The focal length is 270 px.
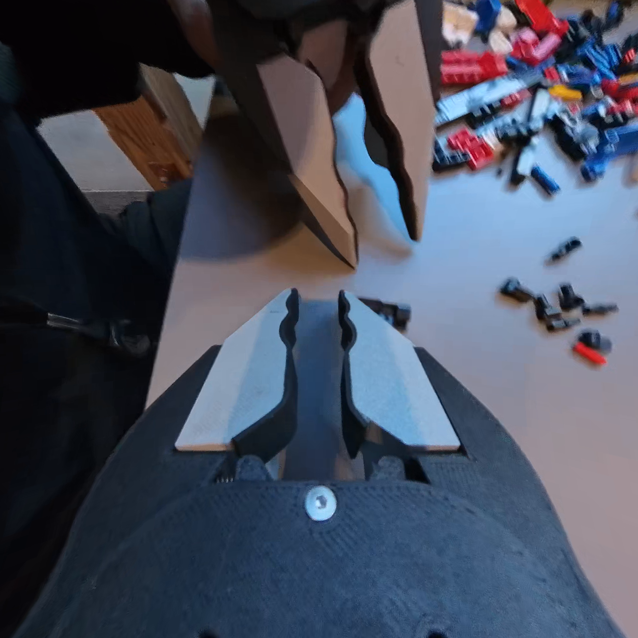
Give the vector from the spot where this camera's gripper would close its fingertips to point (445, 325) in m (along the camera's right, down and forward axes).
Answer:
(0.075, 0.018, 0.004)

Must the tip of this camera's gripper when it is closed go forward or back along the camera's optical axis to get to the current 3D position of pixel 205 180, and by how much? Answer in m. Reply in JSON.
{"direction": "forward", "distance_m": 0.042}

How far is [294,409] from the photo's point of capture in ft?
0.254

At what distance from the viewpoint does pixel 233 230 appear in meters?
0.181

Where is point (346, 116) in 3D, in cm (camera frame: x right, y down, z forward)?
(2.1, -15.8, 20.8)

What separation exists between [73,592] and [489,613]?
0.208 ft

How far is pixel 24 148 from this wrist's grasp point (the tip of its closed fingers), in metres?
0.213

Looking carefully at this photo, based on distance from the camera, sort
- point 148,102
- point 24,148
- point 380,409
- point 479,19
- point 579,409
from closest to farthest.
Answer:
point 380,409 → point 579,409 → point 24,148 → point 479,19 → point 148,102

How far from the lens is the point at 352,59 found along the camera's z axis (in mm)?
141

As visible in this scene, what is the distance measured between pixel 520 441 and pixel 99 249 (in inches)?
12.13

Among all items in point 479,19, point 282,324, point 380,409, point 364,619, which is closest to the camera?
point 364,619

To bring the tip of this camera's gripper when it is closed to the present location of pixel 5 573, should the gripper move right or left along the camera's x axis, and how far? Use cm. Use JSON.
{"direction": "left", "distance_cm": 17.3}

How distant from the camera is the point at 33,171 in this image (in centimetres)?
17.3

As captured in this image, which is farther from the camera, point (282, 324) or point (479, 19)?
point (479, 19)

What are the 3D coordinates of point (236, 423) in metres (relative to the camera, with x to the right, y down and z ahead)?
(-0.021, 0.027, 0.068)

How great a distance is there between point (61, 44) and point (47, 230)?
0.164m

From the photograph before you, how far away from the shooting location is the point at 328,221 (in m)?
0.146

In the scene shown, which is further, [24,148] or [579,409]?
[24,148]

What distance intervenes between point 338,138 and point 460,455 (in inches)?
8.64

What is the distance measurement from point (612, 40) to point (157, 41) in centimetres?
36.0

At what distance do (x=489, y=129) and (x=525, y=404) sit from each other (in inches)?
7.59

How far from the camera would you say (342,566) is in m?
0.042

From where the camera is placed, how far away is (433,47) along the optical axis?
120 millimetres

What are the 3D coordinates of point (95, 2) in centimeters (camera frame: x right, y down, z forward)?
(-15.1, -21.4, 18.1)

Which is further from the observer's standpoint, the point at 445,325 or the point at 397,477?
the point at 445,325

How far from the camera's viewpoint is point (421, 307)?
0.161 metres

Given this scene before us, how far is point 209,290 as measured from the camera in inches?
6.65
